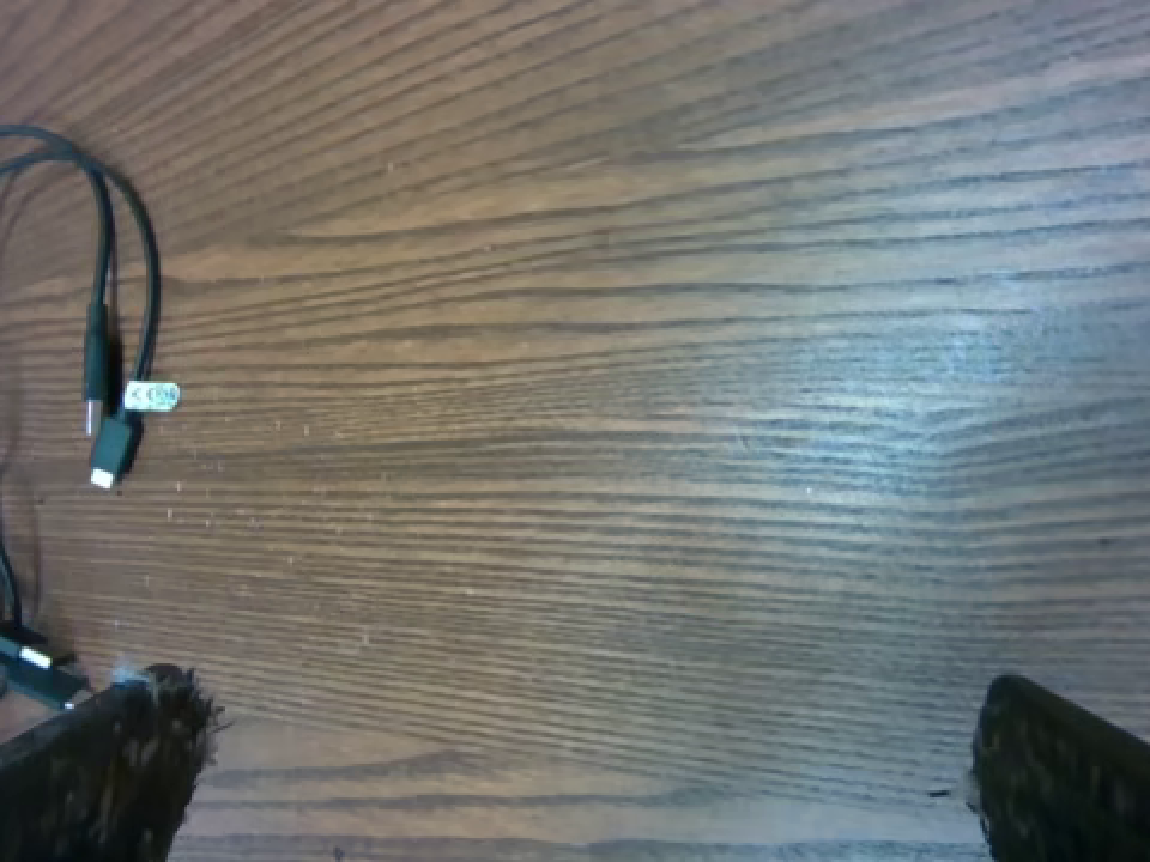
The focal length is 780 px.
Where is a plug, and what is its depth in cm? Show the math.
Location: (116, 444)
Opposite edges: (101, 487), (125, 416)
Apparent size = sqrt((125 - 101)^2 + (487 - 416)^2) = 75 px
True size: about 2.9 cm
Distance = focal length * true size / apparent size = 780 * 2.9 / 75 = 30.2 cm
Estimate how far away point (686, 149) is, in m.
0.200
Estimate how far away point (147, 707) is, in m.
0.082
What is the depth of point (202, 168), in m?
0.279
